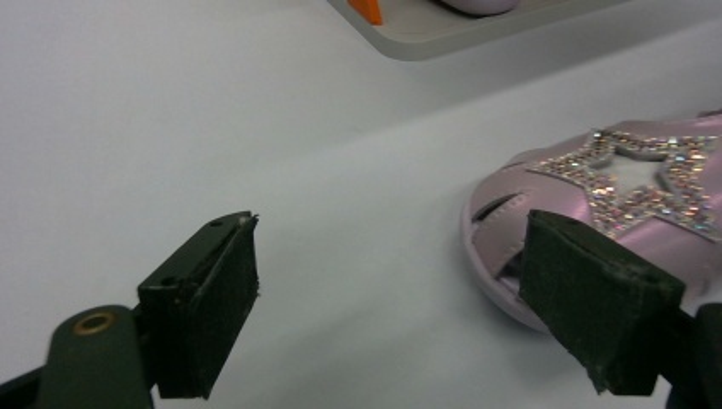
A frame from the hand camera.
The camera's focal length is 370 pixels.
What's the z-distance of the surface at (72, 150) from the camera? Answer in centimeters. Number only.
18
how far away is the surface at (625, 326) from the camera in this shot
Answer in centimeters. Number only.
6
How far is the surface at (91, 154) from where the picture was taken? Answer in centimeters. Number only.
18
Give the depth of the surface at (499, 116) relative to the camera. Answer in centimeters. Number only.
20
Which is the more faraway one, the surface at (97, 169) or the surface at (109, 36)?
surface at (109, 36)
